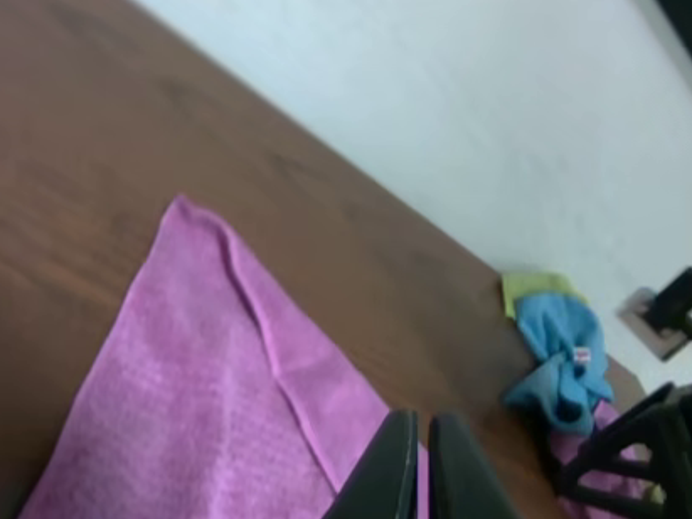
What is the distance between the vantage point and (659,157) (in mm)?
720

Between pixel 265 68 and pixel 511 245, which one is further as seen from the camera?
pixel 511 245

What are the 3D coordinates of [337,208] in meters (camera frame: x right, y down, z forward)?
(-0.007, -0.054, 0.574)

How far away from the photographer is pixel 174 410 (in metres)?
0.304

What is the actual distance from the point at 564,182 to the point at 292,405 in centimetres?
54.6

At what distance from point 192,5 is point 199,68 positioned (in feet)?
0.221

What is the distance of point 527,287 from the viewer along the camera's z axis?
2.601 ft

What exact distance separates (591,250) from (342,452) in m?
0.614

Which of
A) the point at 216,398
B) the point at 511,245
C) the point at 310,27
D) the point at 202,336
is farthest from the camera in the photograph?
the point at 511,245

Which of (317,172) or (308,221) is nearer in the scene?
(308,221)

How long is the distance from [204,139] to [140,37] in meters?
0.115

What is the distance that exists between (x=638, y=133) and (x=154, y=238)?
2.085 feet

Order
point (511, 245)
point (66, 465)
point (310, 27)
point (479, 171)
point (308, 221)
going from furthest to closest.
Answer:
1. point (511, 245)
2. point (479, 171)
3. point (310, 27)
4. point (308, 221)
5. point (66, 465)

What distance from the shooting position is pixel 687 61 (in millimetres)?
633

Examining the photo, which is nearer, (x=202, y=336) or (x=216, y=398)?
(x=216, y=398)

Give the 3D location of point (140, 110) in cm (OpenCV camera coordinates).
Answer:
(-15.5, -11.5, 43.9)

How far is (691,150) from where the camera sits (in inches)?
28.22

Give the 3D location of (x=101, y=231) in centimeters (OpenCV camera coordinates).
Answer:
(-14.2, -1.7, 34.3)

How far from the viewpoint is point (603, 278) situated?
2.822 ft

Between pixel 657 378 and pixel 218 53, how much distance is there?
0.992 meters

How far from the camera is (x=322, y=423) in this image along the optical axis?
37.0cm

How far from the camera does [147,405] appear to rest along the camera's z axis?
296 millimetres

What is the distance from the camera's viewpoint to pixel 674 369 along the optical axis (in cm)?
101.9
